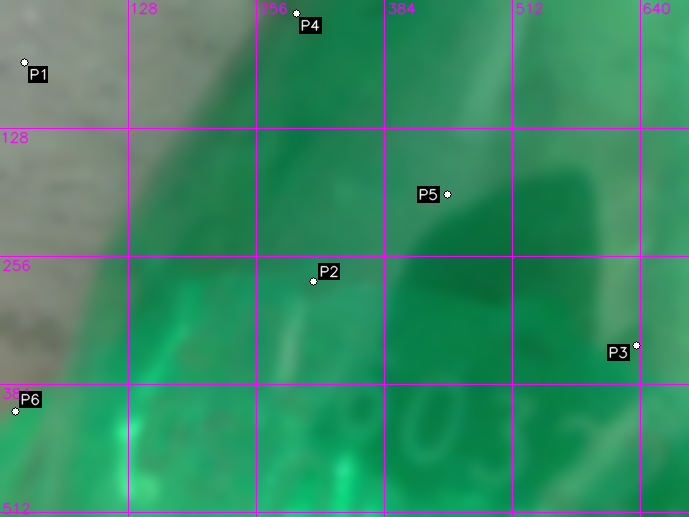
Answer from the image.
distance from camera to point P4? 7.2 centimetres
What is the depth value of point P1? 7.9 centimetres
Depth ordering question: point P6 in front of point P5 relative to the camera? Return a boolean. false
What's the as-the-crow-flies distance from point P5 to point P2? 1.2 centimetres
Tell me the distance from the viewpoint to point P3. 6.1 centimetres
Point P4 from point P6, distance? 5.2 centimetres
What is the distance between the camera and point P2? 6.2 centimetres
